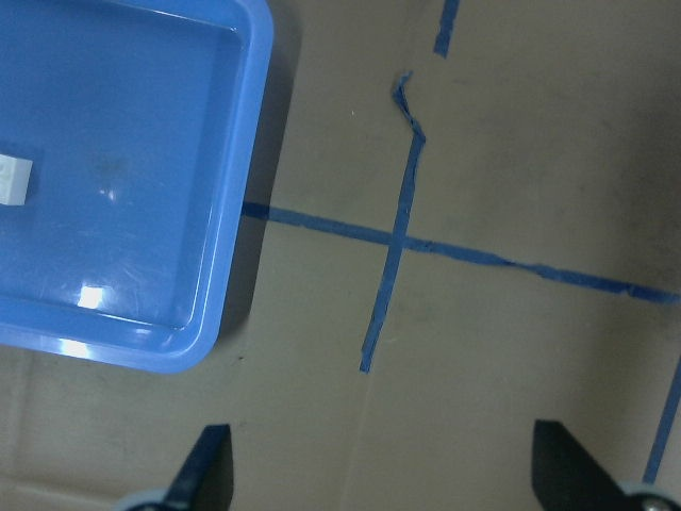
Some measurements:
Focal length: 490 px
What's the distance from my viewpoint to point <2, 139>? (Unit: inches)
13.6
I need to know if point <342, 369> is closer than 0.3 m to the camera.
no
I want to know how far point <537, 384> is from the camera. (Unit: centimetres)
37.7
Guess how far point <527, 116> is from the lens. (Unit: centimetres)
35.5
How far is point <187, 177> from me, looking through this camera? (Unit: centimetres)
35.3
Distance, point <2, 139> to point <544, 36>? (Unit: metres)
0.389
